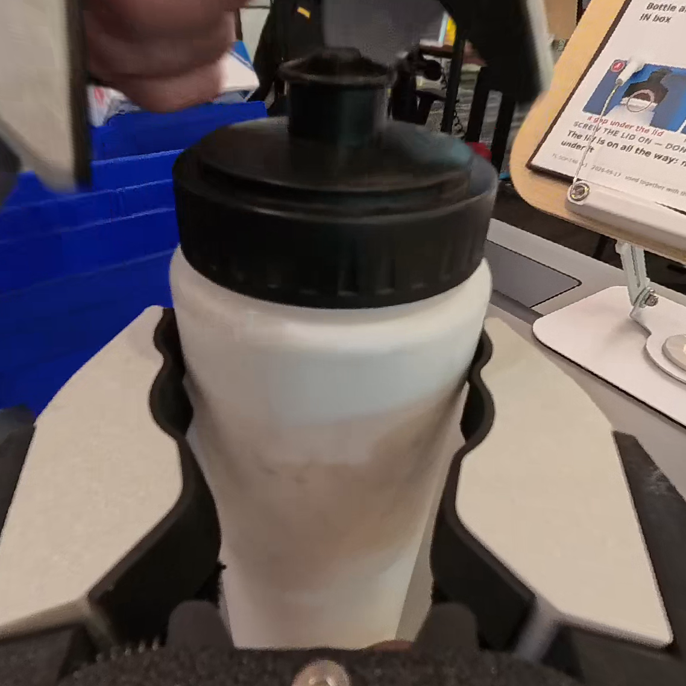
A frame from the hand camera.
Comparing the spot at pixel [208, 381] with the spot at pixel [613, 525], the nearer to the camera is the spot at pixel [613, 525].
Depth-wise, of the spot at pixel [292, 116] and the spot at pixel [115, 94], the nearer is the spot at pixel [292, 116].
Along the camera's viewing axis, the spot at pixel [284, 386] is 9.2 centimeters out.
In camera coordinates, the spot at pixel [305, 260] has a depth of 8.0 centimeters.
